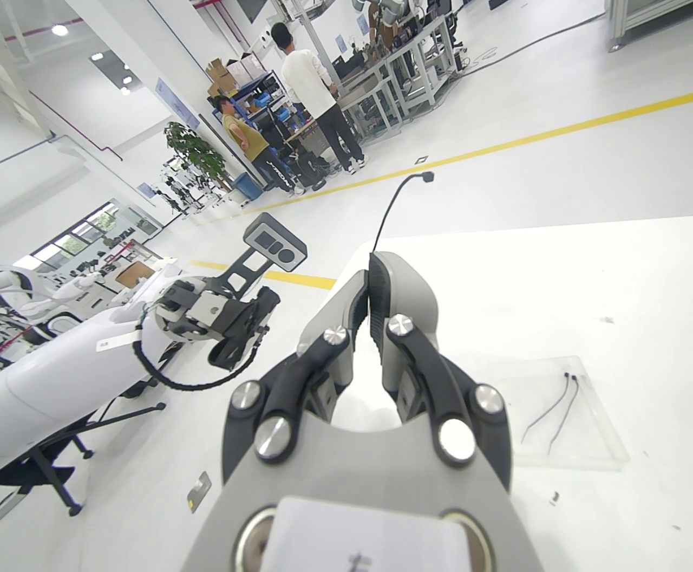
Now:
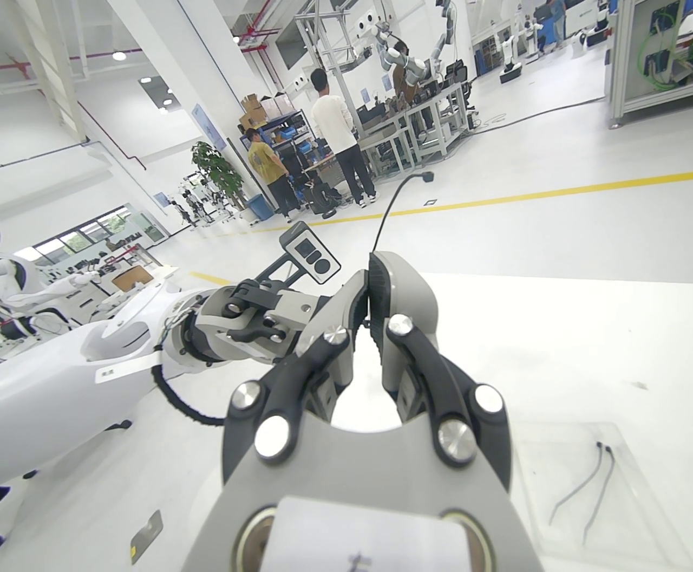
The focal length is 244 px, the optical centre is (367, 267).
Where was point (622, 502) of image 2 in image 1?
[584, 419]
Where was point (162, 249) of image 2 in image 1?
[158, 242]
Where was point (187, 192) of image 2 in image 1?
[170, 179]
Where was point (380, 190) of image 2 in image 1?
[368, 153]
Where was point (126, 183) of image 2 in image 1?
[106, 178]
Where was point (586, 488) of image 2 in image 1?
[553, 410]
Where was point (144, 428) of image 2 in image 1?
[177, 408]
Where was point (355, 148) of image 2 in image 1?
[335, 109]
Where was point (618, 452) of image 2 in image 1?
[582, 379]
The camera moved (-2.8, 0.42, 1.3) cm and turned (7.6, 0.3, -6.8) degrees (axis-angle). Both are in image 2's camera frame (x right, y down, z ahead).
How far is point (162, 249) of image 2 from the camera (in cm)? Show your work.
Match in image 1: (158, 242)
Lens distortion: small
Corrected for the turn = (158, 242) rotated by (-7.6, -0.3, 6.8) degrees = (161, 250)
Shift in x = 161 - 162 = -1 px, too small to triangulate
Depth by eye ~ 580.6 cm
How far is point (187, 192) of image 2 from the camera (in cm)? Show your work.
Match in image 1: (170, 179)
Lens distortion: small
Corrected for the turn = (170, 179) rotated by (-7.6, -0.3, 6.8) degrees = (186, 192)
Shift in x = 186 - 187 = -1 px, too small to triangulate
Depth by eye ~ 603.5 cm
